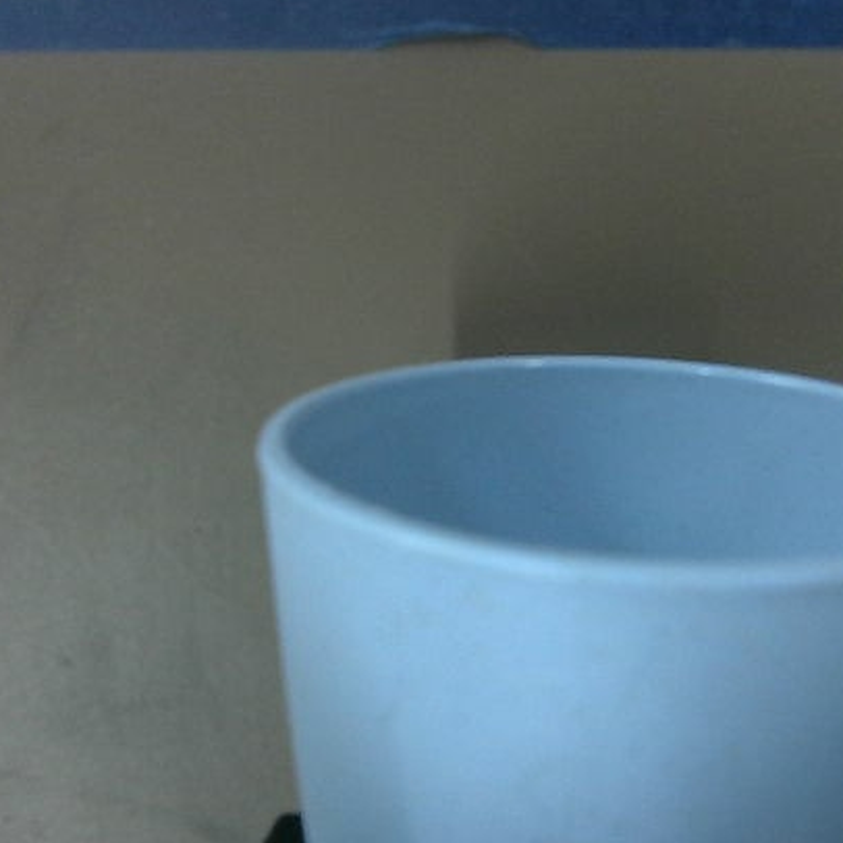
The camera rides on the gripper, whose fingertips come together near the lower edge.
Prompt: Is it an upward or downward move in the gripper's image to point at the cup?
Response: Up.

